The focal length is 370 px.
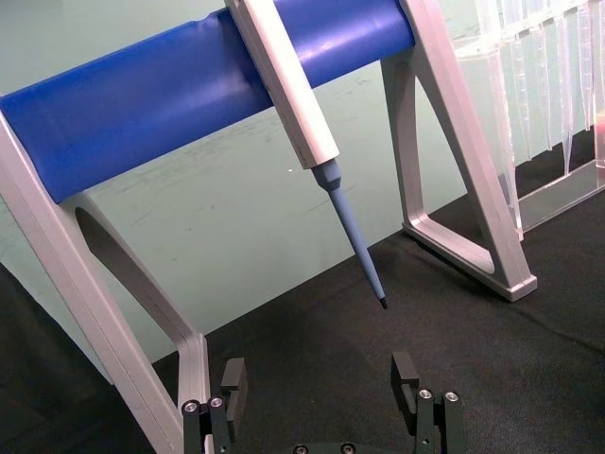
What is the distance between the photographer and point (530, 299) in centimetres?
28.3

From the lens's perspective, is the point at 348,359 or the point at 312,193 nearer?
the point at 348,359

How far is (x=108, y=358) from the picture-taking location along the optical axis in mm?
231

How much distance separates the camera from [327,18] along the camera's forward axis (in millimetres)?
241

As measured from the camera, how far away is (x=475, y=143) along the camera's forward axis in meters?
0.263

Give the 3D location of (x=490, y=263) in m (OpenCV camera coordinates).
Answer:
(0.161, 0.036, 0.320)

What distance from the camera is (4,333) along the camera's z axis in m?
0.549

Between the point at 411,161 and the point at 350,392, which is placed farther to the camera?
the point at 411,161

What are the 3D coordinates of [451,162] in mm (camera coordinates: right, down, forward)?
(312, -126, 787)

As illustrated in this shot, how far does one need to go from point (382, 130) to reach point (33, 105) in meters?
0.600

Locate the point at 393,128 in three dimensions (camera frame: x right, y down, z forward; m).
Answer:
(0.084, -0.087, 0.348)

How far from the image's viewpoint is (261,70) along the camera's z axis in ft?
0.699

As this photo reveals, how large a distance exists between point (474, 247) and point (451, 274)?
0.034 m

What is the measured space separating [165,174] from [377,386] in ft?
1.612

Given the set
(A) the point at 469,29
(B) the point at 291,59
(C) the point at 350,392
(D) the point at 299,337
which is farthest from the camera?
(A) the point at 469,29

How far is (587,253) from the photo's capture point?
290mm

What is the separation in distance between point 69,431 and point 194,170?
40.3 centimetres

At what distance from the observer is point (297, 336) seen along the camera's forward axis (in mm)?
352

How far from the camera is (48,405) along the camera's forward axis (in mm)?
571

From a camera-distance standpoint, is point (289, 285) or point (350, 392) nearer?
point (350, 392)

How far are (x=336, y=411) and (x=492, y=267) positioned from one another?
0.176 m

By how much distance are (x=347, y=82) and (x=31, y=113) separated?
1.784 ft

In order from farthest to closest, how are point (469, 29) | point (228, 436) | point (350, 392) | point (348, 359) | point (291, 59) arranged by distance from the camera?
1. point (469, 29)
2. point (348, 359)
3. point (350, 392)
4. point (291, 59)
5. point (228, 436)
